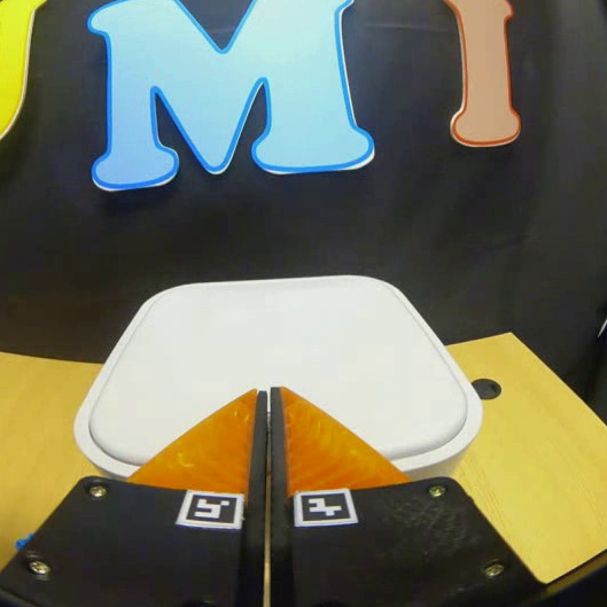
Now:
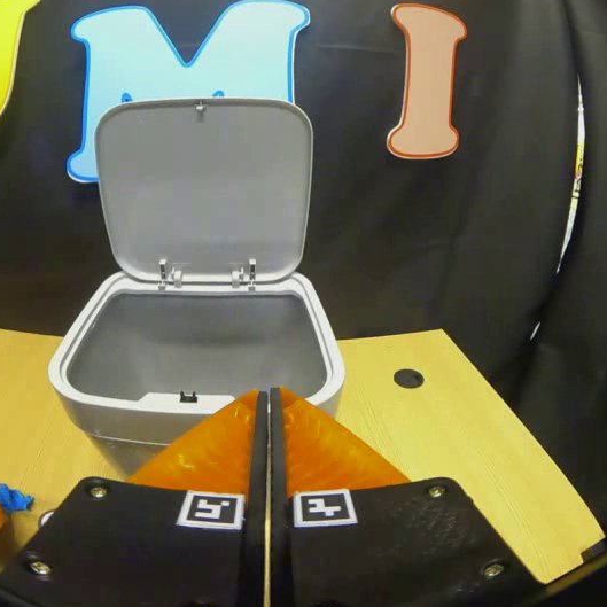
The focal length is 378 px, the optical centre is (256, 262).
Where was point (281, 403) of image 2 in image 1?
on the gripper
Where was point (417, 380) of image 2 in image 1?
[493, 389]
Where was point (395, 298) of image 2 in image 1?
[466, 303]
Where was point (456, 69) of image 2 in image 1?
[509, 48]
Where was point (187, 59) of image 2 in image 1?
[222, 45]
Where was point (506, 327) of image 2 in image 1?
[579, 325]
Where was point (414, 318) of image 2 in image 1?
[486, 322]
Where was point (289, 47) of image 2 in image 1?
[335, 27]
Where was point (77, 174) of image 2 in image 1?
[104, 182]
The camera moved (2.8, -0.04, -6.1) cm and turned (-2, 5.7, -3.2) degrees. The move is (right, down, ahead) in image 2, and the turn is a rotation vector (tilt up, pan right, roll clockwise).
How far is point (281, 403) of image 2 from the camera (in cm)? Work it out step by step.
Same point in image 1: it moves with the camera, so can't triangulate
Depth ≈ 12.8 cm
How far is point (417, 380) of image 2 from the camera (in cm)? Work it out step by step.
Same point in image 1: (493, 389)
Lens distortion: too large to triangulate
Depth ≈ 50.4 cm
